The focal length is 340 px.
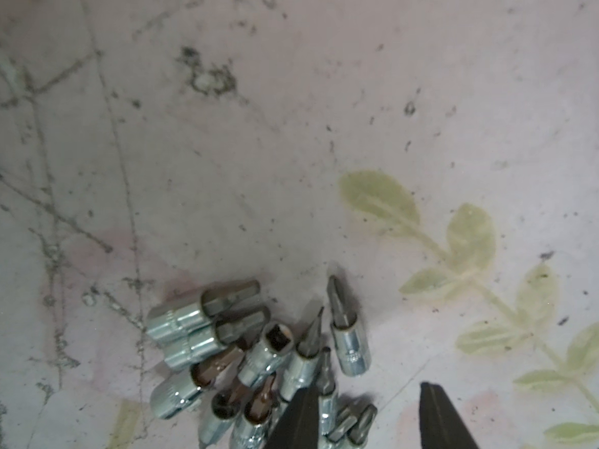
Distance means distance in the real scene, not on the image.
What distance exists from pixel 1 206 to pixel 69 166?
24mm

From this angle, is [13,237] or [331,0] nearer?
[331,0]

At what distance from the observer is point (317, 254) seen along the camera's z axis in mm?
104

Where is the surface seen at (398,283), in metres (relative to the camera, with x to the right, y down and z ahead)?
(0.032, 0.017, 0.105)

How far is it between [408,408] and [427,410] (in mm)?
56

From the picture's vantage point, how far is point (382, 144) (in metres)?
0.085

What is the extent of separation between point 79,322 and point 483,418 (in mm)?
152

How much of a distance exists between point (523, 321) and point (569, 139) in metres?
0.060

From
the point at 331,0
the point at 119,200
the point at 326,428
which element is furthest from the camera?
the point at 326,428

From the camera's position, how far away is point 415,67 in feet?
0.247

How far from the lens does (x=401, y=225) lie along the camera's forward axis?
95 millimetres

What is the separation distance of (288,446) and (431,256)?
5.9cm

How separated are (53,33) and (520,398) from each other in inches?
7.00

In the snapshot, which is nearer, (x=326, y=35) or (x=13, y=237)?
(x=326, y=35)

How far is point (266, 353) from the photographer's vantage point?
11.1cm

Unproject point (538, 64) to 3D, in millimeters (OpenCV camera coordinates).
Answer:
(56, -35, 70)

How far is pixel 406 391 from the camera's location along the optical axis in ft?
0.423

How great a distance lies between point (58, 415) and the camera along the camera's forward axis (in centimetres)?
15.6

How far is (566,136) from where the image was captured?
76 mm

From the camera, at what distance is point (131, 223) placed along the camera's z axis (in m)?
0.108

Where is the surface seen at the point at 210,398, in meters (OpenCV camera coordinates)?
(-0.032, 0.061, 0.142)

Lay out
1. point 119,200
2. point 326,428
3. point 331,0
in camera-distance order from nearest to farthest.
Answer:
point 331,0, point 119,200, point 326,428

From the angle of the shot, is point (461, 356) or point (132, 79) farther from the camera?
point (461, 356)
